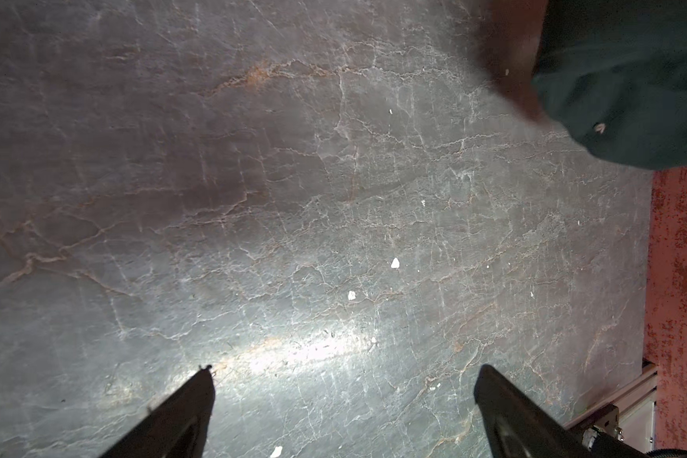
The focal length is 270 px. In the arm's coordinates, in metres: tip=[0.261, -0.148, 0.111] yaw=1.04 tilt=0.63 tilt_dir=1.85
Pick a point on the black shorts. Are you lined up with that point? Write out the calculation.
Black shorts: at (644, 78)
Where the gripper would land if lowered vertically: (275, 305)
Error right in the image ≈ 0.267 m
Error up in the image ≈ 0.162 m
Image right, in the arm's axes = (cos(yaw), sin(yaw)) = (cos(1.04), sin(1.04)) = (0.506, 0.862)
Image up, in the arm's axes = (-sin(yaw), cos(yaw)) = (-0.862, 0.506)
Move = error right × image right + error up × image up = 0.267 × (0.506, 0.862) + 0.162 × (-0.862, 0.506) = (-0.005, 0.312) m
New position = tip + move = (0.261, -0.148) + (-0.005, 0.312) = (0.256, 0.164) m
Length of the move = √((-0.005)² + 0.312²) = 0.312 m
Lined up (within 0.02 m)? 0.312 ≥ 0.02, so no
